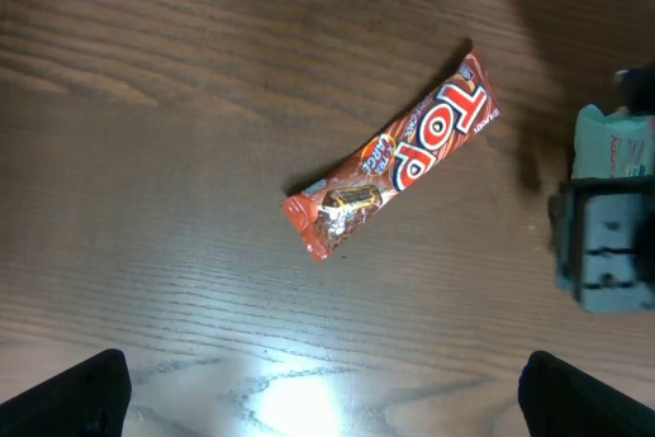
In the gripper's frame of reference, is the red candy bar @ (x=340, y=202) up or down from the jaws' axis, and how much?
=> Shift 4 centimetres down.
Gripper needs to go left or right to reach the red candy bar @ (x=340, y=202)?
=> My answer: right.
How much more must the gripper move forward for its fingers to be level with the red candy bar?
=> Looks like 19 centimetres.
